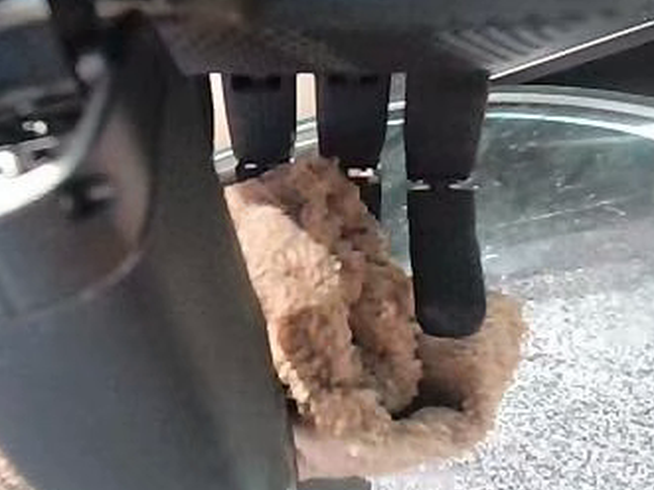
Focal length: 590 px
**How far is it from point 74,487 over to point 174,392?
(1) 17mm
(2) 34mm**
(1) 17mm

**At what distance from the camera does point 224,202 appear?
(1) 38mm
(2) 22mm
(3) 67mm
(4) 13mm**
(3) 67mm

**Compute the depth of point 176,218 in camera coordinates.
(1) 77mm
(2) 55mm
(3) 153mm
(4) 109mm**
(2) 55mm

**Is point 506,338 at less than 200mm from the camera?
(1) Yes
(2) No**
(1) Yes

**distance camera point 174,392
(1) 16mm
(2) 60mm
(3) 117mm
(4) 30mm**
(2) 60mm

